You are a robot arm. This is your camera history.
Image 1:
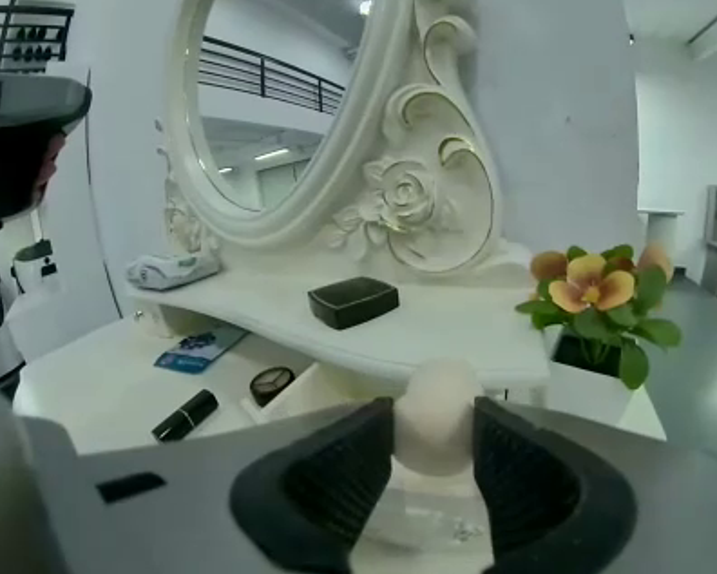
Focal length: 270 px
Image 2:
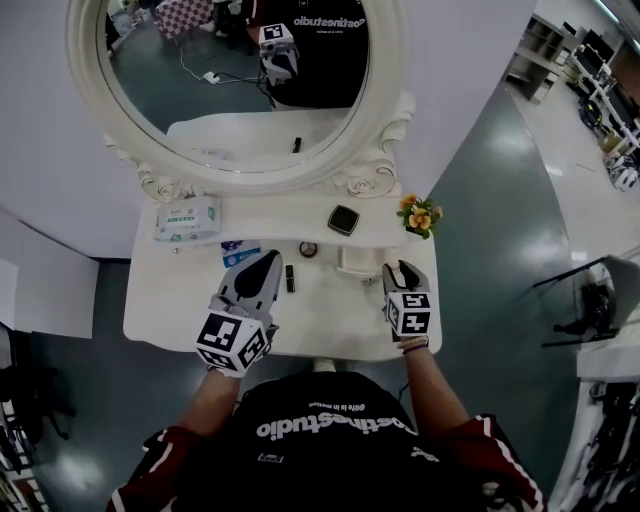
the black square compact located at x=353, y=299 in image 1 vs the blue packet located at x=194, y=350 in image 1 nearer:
the black square compact
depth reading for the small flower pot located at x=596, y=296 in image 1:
134 millimetres
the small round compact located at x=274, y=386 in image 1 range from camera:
286 millimetres
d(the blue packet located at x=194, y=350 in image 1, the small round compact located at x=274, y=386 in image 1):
214 millimetres
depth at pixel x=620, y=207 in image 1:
179 millimetres
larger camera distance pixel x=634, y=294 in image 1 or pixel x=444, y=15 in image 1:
pixel x=444, y=15 in image 1
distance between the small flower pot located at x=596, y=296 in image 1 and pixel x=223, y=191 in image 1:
549 millimetres
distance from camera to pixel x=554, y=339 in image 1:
177 millimetres
